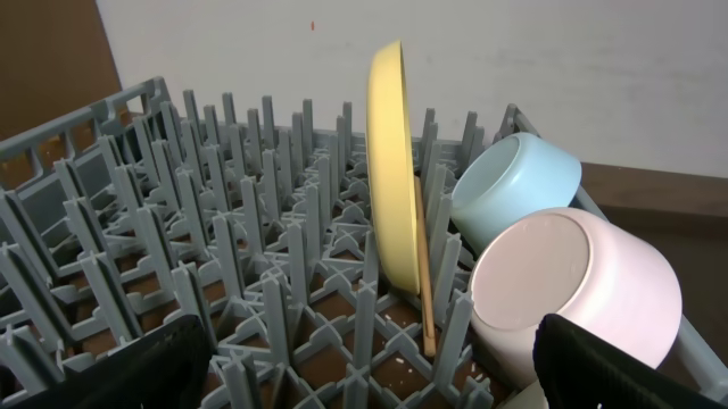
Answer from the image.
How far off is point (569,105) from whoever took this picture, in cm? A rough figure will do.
Roughly 54 centimeters.
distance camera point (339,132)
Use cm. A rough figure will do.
46 centimeters, roughly.
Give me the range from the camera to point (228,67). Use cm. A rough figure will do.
Looks like 59 centimeters.
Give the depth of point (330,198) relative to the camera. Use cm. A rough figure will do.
Depth: 39 centimeters.
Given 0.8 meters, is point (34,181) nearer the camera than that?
Yes
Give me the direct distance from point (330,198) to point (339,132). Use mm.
My estimate is 114 millimeters.
